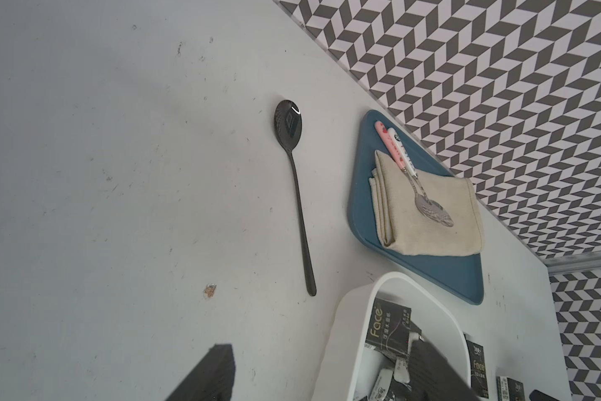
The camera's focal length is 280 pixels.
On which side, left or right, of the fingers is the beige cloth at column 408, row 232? Right.
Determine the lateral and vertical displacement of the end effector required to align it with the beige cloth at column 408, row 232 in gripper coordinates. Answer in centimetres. Right 14.9 cm / down 14.6 cm.
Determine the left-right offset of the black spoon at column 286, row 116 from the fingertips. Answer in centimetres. Left 2.0 cm.
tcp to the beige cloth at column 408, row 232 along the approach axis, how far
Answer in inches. About 10.3 in.
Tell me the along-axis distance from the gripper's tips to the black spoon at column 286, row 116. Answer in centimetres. About 28.0 cm.
